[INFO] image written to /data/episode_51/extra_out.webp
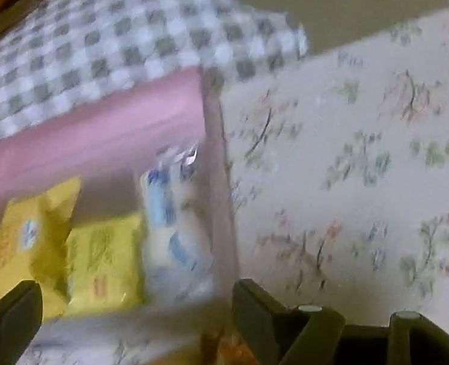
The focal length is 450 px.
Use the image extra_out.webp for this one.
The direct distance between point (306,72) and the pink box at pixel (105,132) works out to 7.2 inches.
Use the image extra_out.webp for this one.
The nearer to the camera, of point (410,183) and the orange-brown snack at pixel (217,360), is the orange-brown snack at pixel (217,360).
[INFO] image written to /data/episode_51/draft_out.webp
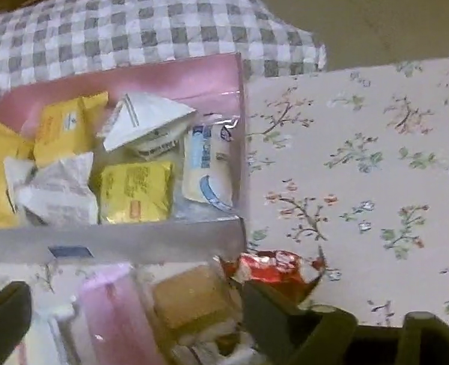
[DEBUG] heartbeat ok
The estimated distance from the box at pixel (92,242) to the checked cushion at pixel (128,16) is 10.4 inches.
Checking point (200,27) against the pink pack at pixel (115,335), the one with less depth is the pink pack at pixel (115,335).
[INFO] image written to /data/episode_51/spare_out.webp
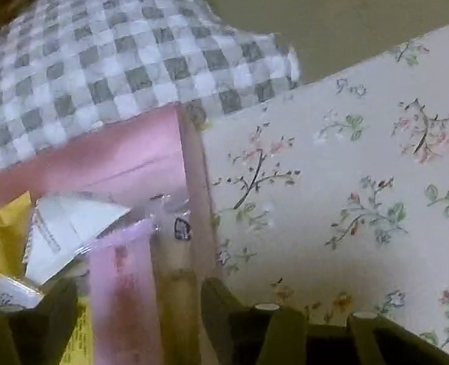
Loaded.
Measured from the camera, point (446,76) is 11.5 inches away.
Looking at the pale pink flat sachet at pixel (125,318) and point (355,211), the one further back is point (355,211).
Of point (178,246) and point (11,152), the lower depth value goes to point (178,246).
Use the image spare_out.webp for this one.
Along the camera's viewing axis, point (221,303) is 4.3 inches out.
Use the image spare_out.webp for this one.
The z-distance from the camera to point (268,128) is 12.4 inches.
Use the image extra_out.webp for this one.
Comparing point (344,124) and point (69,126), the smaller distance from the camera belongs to point (344,124).
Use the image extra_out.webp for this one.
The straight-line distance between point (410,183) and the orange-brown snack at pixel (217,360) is 6.3 inches.
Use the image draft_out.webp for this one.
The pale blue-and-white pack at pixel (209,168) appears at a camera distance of 13.1 inches.
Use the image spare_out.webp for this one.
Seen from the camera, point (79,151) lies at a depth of 12.4 inches.
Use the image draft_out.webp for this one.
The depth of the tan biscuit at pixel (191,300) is 10.4 inches.
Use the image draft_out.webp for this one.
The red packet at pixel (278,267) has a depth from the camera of 10.4 inches.
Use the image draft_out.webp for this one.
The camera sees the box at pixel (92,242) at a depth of 11.6 inches.
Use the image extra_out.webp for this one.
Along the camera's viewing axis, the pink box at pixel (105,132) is 15.0 inches out.
